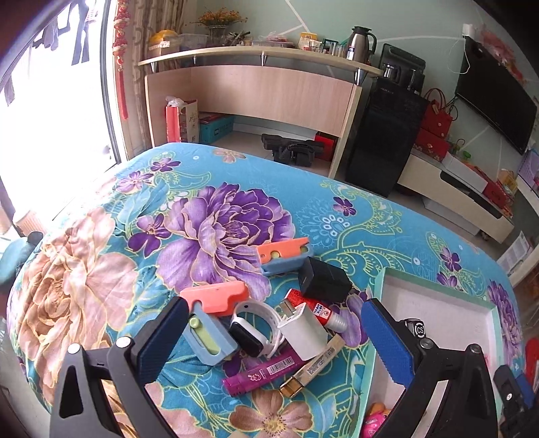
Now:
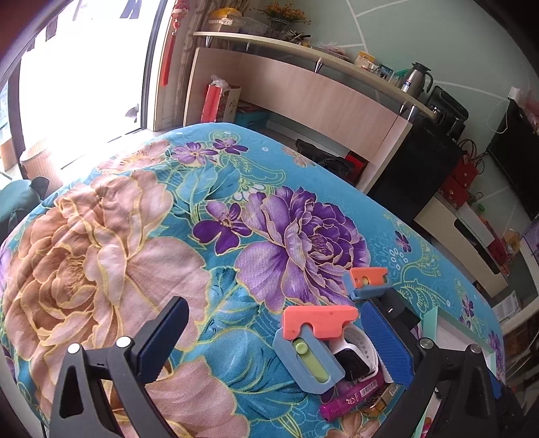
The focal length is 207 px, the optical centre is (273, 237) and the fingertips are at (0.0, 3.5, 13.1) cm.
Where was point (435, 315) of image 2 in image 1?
[381, 278]
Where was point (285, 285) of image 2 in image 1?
[194, 271]
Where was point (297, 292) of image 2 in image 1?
[204, 276]
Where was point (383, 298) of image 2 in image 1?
[301, 269]
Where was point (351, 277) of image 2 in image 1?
[258, 253]
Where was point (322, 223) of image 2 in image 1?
[240, 209]
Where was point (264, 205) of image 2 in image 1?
[185, 208]
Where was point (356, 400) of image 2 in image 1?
[262, 377]
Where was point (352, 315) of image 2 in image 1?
[236, 290]
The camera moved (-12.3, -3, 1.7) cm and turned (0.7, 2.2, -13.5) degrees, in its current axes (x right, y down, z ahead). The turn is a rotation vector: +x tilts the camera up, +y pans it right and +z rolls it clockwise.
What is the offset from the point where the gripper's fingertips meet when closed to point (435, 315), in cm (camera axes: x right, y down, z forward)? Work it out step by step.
Match in image 1: (381, 278)
Lens distortion: too large to triangulate
Estimated depth ≈ 21.2 cm
Right of the camera ≈ 23.1 cm
Down from the camera ≈ 11.1 cm
From the fingertips = (right, down, depth) − fingertips = (23.1, 11.1, 21.2) − (0.0, 3.5, 13.1) = (23.1, 7.6, 8.1) cm
Is that point where the fingertips would close? no
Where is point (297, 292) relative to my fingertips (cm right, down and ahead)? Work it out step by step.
Match in image 1: (204, 276)
Lens distortion: small
Corrected for the turn = (204, 276) rotated by (-0.7, -2.2, 13.5) degrees = (187, 261)
Parallax in x = 187 − 297 = -110 px
Pixels from centre = 187 − 273 = -86 px
Depth = (focal length × move right − pixels from centre × move ahead) / parallax = (207 × (-12.3) − (-86) × 1.7) / (-110) = (-2546.1 − (-146.2)) / (-110) = -2399.9 / (-110) = 21.8 cm
Right of the camera ≈ 2.6 cm
Down from the camera ≈ 6.0 cm
From the fingertips = (right, down, depth) − fingertips = (2.6, 6.0, 21.8) − (0.0, 3.5, 13.1) = (2.6, 2.5, 8.7) cm
Is that point where the fingertips would close? no
